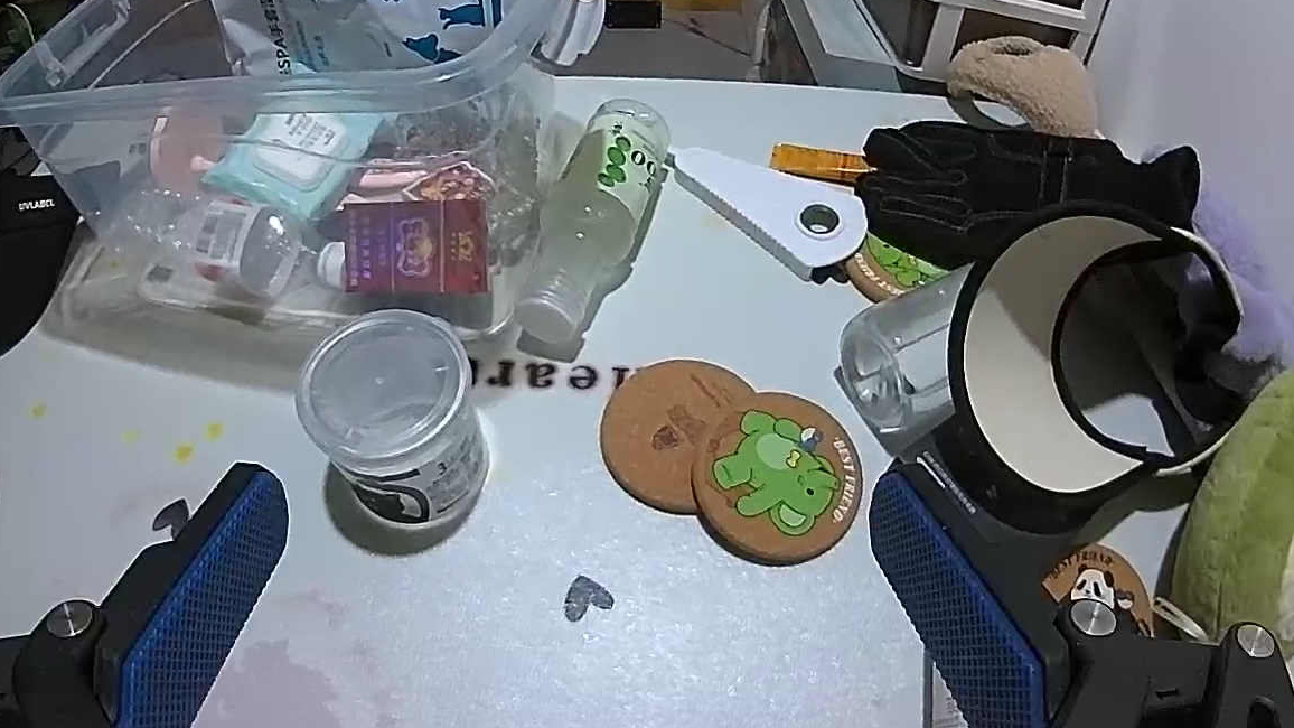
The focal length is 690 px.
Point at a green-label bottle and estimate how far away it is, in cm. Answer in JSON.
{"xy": [605, 214], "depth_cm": 44.0}
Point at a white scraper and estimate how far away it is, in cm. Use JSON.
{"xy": [784, 203], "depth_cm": 49.1}
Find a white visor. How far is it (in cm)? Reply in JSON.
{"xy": [1080, 354], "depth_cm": 39.4}
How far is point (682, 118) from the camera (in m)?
0.59
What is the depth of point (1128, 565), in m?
0.28
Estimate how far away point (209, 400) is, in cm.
40.8
